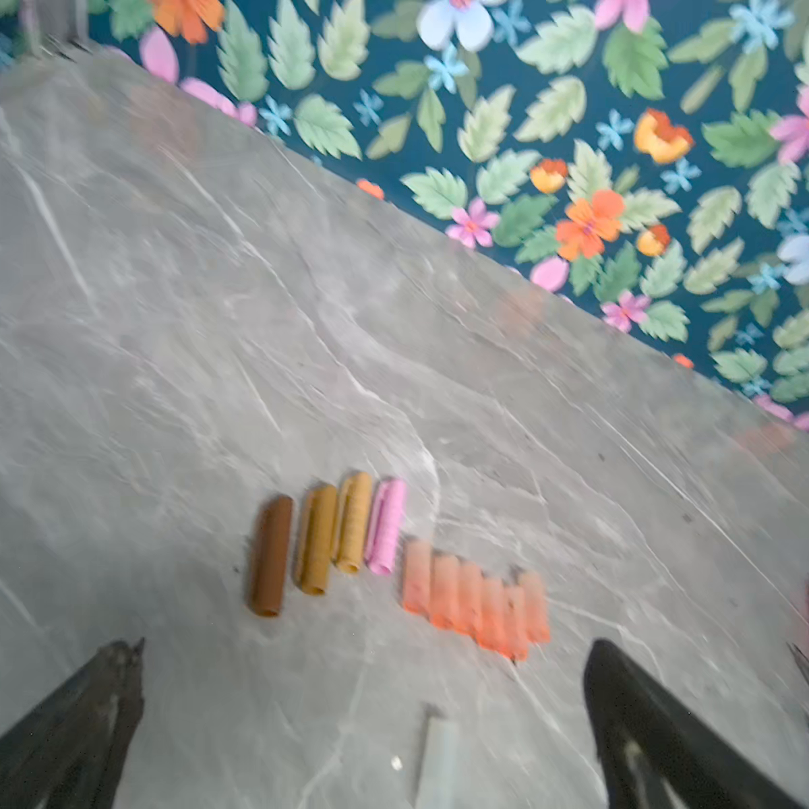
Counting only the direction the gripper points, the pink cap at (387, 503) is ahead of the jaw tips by 15.7 centimeters.
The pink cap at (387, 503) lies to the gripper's right.
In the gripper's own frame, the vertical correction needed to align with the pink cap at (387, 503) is 8.4 centimeters down.
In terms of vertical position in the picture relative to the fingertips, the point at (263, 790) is further down.
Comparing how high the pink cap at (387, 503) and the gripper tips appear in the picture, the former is higher.
